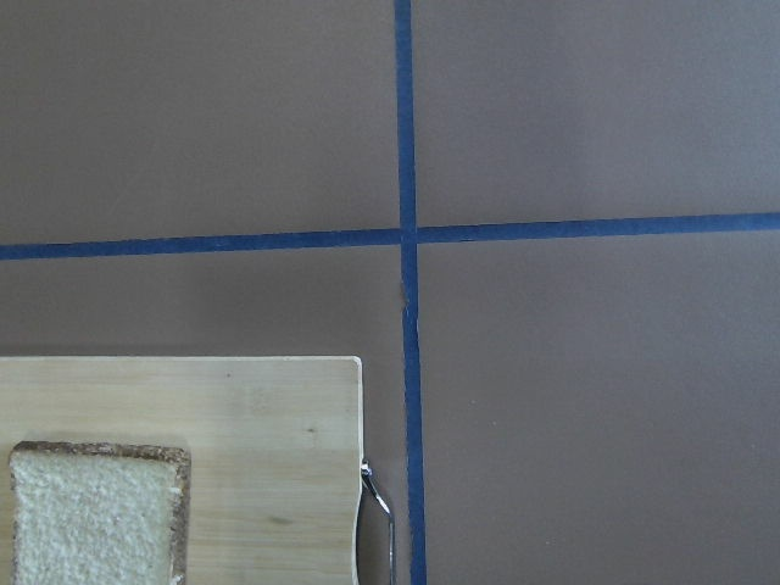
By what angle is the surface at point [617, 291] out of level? approximately 0 degrees
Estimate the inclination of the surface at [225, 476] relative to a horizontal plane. approximately 1 degree
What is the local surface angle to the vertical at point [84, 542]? approximately 85 degrees
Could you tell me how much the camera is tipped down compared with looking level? approximately 85 degrees
